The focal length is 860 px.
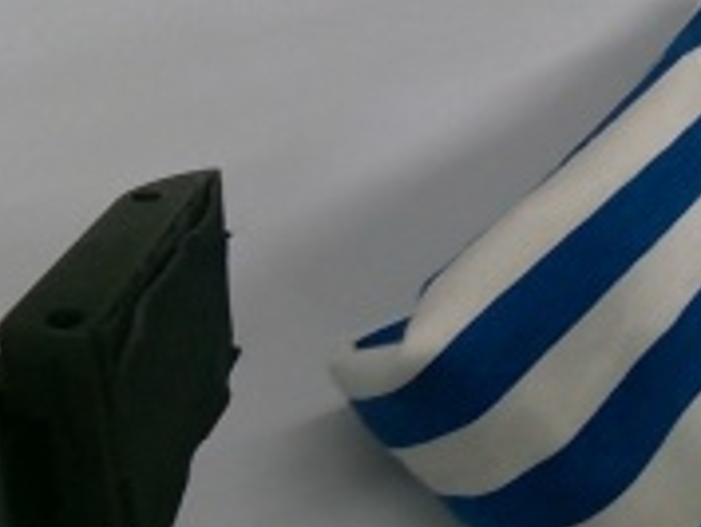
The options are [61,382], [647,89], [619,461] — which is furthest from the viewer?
[647,89]

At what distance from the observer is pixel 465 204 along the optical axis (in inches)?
6.60

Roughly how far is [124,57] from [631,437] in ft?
0.381

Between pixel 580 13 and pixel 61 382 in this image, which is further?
pixel 580 13

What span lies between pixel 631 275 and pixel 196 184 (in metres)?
0.080

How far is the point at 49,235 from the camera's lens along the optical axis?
0.516 ft

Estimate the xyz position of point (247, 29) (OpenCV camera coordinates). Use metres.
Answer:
(-0.020, -0.047, 0.172)

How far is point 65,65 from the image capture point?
0.544 feet

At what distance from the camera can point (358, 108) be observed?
171 millimetres

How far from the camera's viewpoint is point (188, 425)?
9.1 centimetres

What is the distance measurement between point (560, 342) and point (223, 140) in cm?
7.4

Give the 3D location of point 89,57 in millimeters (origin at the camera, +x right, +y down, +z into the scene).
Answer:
(-49, -39, 167)

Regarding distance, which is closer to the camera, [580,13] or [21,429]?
[21,429]

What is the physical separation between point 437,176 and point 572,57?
42mm

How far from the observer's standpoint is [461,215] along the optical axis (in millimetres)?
167

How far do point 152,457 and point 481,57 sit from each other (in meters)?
0.122

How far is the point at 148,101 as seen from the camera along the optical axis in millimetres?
166

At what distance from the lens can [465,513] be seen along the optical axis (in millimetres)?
144

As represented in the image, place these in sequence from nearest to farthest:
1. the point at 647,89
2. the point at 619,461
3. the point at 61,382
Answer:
the point at 61,382 < the point at 619,461 < the point at 647,89

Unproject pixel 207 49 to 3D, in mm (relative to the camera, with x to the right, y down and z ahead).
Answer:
(-27, -42, 170)

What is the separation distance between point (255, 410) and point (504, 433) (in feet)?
0.146

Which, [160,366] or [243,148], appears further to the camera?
[243,148]

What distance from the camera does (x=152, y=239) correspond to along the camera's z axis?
88 millimetres
